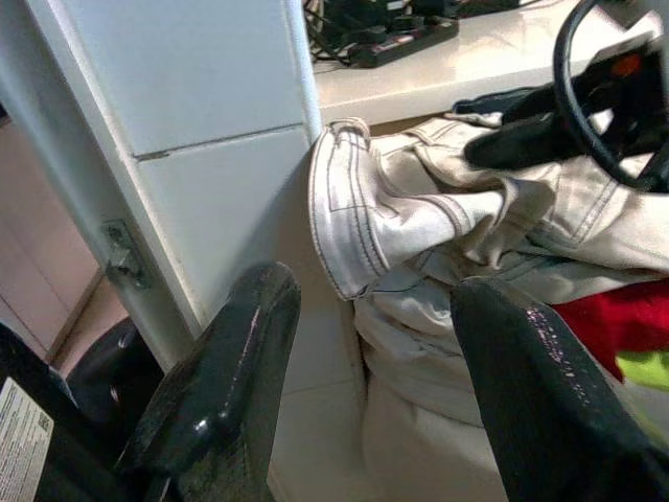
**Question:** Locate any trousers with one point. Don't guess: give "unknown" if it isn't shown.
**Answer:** x=417, y=210

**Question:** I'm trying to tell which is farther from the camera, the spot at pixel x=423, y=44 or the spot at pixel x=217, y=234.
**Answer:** The spot at pixel x=423, y=44.

